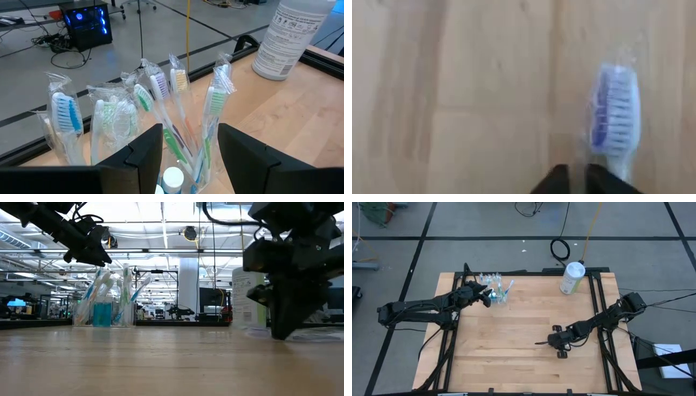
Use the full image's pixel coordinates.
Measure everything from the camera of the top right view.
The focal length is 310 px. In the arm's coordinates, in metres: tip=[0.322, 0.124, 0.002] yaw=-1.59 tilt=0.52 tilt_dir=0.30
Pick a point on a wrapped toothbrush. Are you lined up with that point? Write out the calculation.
Wrapped toothbrush: at (610, 131)
Going straight down, the gripper lands at: (578, 175)
Error right in the picture ≈ 0.012 m
Error up in the picture ≈ 0.015 m
Picture right, in the arm's axes = (cos(yaw), sin(yaw)) = (cos(-1.59), sin(-1.59)) = (-0.019, -1.000)
Picture up, in the arm's axes = (-sin(yaw), cos(yaw)) = (1.000, -0.019)
Move = error right × picture right + error up × picture up = 0.012 × (-0.019, -1.000) + 0.015 × (1.000, -0.019) = (0.015, -0.012) m
New position = tip + move = (0.322, 0.124) + (0.015, -0.012) = (0.337, 0.112) m
Distance to move = √(0.015² + (-0.012)²) = 0.019 m
Lined up (within 0.02 m)? 0.019 < 0.02, so yes
